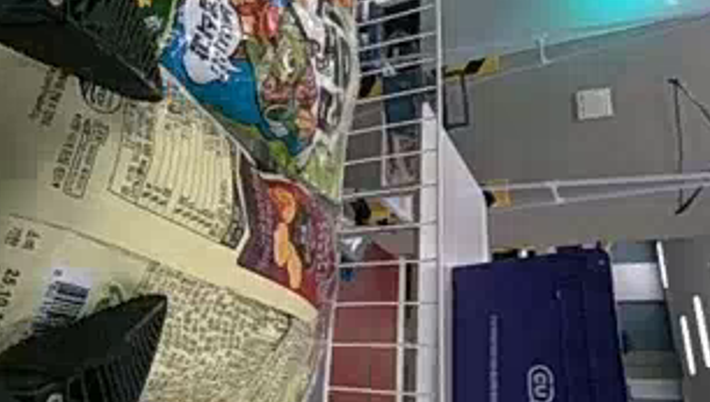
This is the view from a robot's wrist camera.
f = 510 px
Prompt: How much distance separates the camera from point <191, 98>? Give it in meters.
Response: 0.231m

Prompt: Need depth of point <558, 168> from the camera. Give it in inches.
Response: 82.0in

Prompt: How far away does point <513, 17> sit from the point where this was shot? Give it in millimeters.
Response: 2036mm

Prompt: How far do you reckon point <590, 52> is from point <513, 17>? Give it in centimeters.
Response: 37.5cm

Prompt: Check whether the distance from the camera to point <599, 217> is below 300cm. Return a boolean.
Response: True

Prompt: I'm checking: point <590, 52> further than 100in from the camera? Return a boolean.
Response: False

